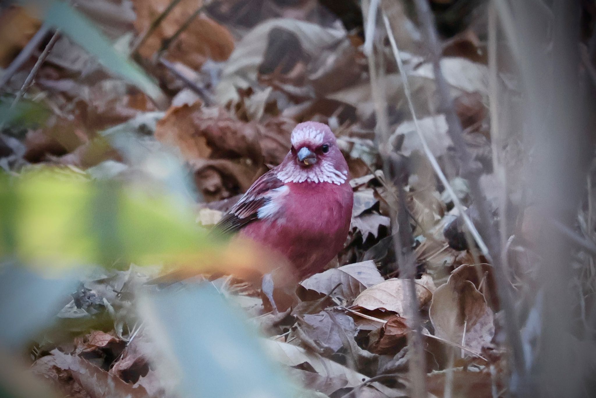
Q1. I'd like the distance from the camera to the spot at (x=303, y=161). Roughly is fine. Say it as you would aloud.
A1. Forty-six centimetres

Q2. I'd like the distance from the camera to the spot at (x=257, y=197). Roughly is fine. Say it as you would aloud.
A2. Forty-eight centimetres

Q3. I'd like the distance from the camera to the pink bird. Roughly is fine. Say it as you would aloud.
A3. Forty-six centimetres

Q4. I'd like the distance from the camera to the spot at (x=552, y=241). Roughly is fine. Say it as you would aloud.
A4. Thirty centimetres

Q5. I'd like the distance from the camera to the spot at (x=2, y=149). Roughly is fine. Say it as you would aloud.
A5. Sixty-three centimetres

